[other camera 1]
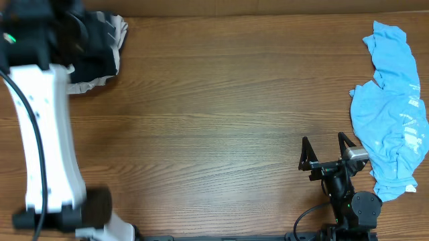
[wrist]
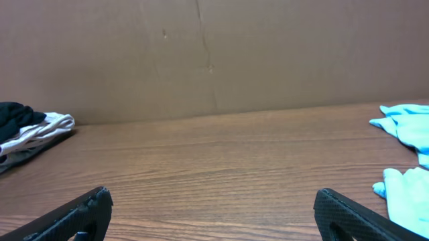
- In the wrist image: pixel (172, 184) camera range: 39.7 centimeters
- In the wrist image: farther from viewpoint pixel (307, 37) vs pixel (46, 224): pixel (307, 37)
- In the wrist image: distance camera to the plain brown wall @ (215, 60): 58.4 centimeters
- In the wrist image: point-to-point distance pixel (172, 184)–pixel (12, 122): 46.8 centimeters
